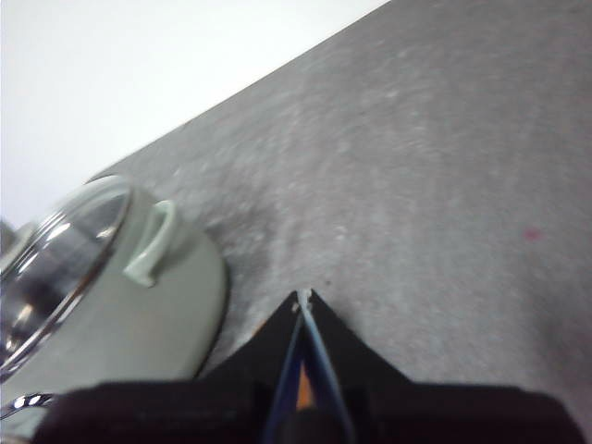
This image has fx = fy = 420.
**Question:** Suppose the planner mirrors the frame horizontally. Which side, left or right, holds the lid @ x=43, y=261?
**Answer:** right

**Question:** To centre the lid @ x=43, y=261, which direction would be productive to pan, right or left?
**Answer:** left

